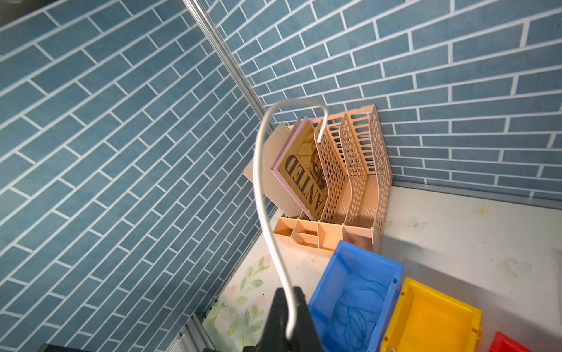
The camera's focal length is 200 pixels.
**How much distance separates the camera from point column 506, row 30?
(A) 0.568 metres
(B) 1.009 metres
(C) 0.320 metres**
C

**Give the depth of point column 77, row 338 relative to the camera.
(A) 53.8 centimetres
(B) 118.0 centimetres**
A

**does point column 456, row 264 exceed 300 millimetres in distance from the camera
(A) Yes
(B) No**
A

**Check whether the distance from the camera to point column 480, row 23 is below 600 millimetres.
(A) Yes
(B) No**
A

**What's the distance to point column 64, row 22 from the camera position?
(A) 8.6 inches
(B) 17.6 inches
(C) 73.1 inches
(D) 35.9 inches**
B

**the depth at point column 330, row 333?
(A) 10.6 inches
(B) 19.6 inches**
B

